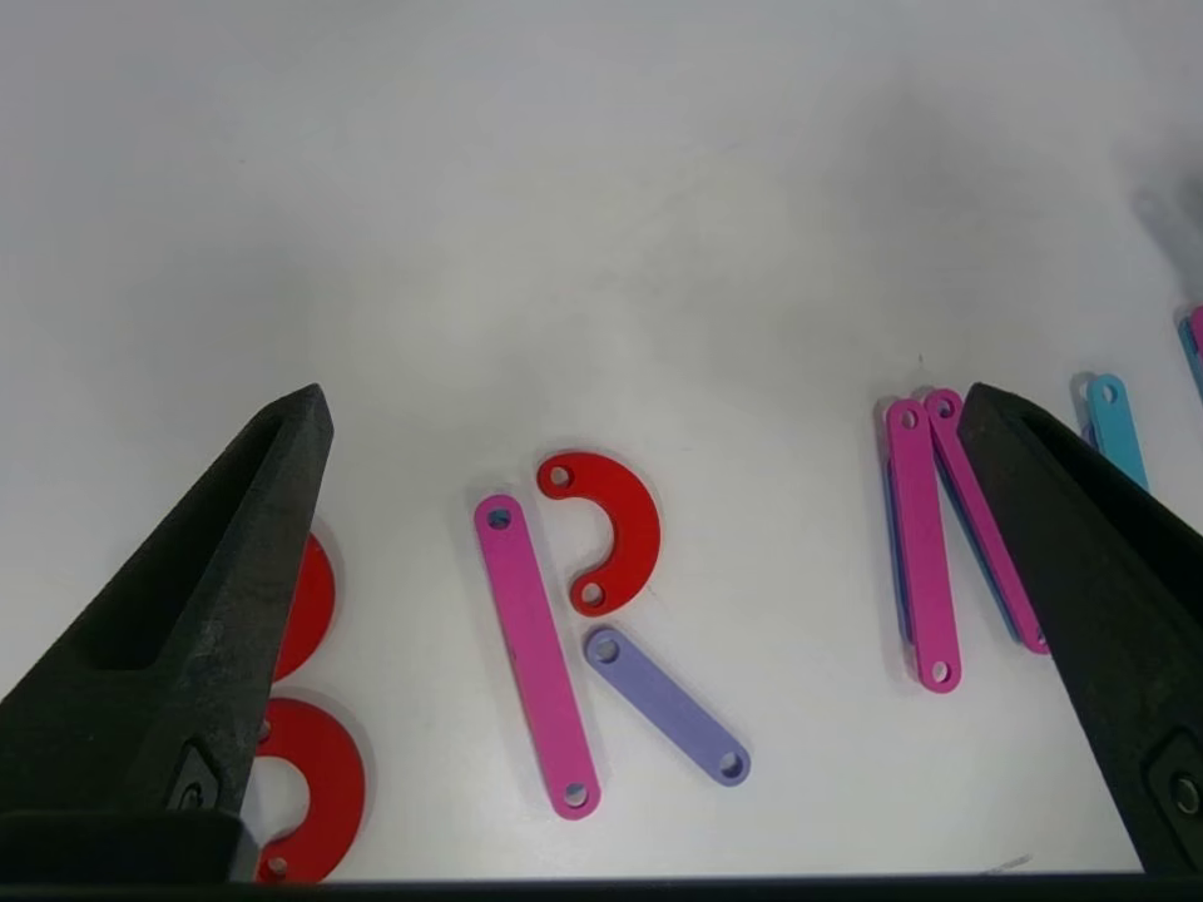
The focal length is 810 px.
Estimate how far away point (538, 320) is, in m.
0.350
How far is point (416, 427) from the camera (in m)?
0.334
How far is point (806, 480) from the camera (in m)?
0.363
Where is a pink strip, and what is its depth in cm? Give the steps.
Pixel: (499, 515)
Edges: (492, 496), (580, 817)
Apparent size = √((580 − 492)² + (817 − 496)²) = 333 px
True size ≈ 13.1 cm
Depth = focal length × true size ÷ apparent size = 810 × 13.1 ÷ 333 = 31.9 cm
